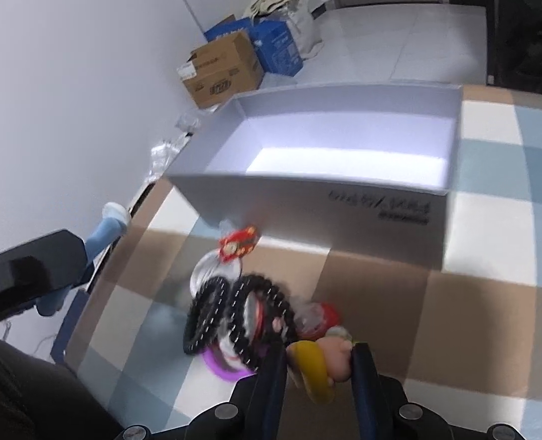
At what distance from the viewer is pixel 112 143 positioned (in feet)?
3.198

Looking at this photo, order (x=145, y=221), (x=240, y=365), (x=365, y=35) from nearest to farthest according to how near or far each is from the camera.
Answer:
(x=240, y=365) < (x=145, y=221) < (x=365, y=35)

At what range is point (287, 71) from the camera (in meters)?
1.320

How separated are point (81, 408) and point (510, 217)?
0.332m

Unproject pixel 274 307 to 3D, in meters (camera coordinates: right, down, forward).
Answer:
(0.001, 0.044, 0.154)

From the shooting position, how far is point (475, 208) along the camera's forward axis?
0.540ft

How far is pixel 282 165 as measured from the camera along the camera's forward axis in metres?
0.262

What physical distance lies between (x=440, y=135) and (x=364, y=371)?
0.170 m

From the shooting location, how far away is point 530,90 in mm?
314

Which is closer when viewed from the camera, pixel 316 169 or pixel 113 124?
pixel 316 169

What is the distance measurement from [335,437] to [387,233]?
0.106 meters

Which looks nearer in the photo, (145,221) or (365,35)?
(145,221)

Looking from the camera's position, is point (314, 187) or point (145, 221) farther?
point (145, 221)

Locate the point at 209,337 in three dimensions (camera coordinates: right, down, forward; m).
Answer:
(-0.033, 0.059, 0.149)

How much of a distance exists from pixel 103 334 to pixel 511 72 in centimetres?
62.6

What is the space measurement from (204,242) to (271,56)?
121.1cm

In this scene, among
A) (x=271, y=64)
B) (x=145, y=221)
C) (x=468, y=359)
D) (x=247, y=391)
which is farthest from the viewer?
(x=271, y=64)

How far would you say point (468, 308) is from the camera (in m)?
0.131

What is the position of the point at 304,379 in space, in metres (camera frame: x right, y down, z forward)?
(0.011, 0.058, 0.101)

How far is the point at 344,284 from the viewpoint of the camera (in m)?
0.172

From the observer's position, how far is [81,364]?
224 millimetres

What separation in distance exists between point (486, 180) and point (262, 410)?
198mm

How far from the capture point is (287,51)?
4.206 ft
